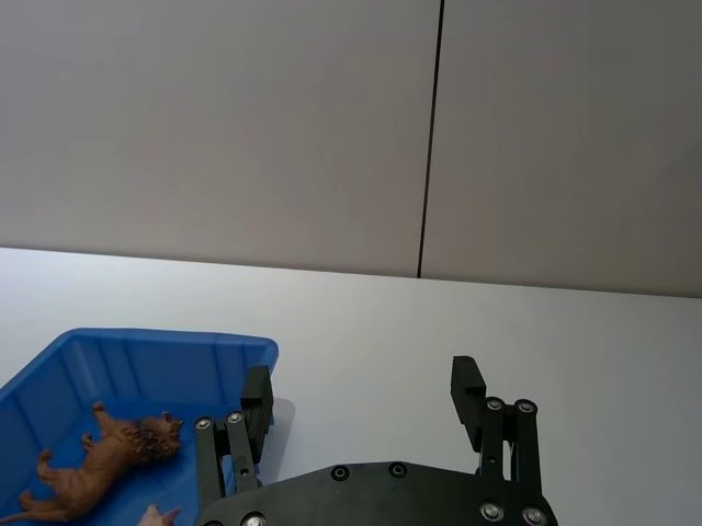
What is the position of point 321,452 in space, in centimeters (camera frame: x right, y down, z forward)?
(-2.2, 14.8, 33.8)

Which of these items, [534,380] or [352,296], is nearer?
[534,380]

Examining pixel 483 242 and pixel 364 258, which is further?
pixel 364 258

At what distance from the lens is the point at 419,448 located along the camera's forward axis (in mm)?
342

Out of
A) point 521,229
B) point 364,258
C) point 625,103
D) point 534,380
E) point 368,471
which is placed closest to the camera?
point 368,471

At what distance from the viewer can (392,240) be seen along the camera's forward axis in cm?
56.9

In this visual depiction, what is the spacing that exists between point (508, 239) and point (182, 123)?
433 mm

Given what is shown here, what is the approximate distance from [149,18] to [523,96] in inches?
16.82

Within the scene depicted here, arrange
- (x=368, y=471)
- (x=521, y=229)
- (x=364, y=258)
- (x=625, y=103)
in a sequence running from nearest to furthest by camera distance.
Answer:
(x=368, y=471), (x=625, y=103), (x=521, y=229), (x=364, y=258)

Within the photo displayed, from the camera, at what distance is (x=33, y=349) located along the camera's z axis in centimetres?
44.3

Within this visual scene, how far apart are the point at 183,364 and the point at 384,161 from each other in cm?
32.1

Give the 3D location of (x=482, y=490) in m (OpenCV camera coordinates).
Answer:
(0.033, 0.057, 0.108)

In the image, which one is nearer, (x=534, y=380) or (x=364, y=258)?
(x=534, y=380)

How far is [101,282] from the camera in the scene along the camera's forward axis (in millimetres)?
561

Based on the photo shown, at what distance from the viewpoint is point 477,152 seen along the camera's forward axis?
50.1cm

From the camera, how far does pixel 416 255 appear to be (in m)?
0.574

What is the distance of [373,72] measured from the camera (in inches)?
18.86

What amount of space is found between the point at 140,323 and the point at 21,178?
0.315 m

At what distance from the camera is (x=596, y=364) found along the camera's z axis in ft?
1.408

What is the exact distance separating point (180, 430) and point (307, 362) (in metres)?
0.132

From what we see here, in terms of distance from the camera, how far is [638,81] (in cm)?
44.0

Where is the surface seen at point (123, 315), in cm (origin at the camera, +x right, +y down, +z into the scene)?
(-26.3, 6.0, 49.9)

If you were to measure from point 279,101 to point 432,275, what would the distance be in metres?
0.295
